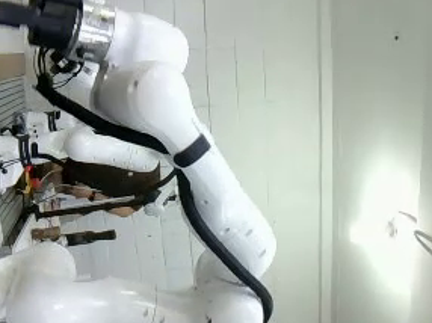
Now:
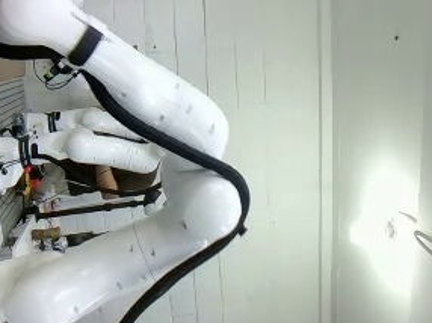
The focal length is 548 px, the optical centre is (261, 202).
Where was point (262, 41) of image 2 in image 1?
[262, 40]
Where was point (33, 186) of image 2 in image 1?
[34, 185]
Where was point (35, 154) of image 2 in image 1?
[35, 153]
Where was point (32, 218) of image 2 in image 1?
[32, 217]
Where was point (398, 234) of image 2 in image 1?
[398, 234]
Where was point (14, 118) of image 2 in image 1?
[14, 117]
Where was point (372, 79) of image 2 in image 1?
[372, 78]
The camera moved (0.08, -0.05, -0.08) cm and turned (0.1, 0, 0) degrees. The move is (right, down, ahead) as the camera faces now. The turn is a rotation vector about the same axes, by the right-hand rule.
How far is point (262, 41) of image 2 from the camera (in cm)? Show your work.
In image 1: (262, 40)
Lens distortion: too large to triangulate
Depth ≈ 361.9 cm
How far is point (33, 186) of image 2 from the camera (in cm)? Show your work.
In image 1: (34, 185)
Lens distortion: too large to triangulate
Depth ≈ 233.3 cm
